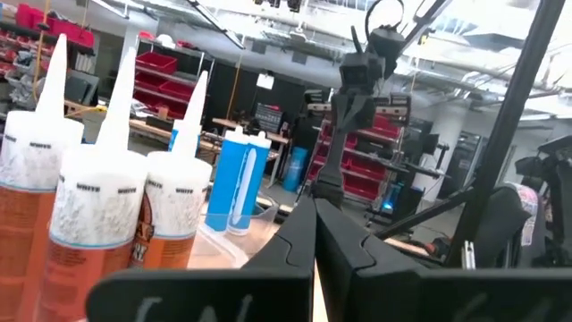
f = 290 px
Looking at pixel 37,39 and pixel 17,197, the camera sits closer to pixel 17,197.
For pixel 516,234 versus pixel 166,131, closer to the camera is pixel 516,234.
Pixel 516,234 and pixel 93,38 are 10.9ft apart.
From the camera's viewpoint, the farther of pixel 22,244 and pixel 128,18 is pixel 128,18.
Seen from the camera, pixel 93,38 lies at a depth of 8.4ft.
